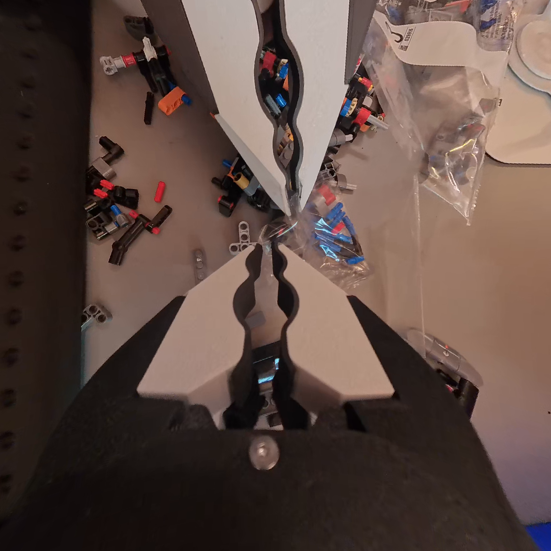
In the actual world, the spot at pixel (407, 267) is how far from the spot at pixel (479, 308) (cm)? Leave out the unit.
7.1
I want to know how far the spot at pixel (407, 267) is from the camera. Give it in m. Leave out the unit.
0.218
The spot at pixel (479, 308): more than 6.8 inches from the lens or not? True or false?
True
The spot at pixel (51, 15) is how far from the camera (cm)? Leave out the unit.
17.3
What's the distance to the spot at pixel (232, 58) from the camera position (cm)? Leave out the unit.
10.3
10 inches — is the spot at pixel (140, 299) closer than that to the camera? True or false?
True
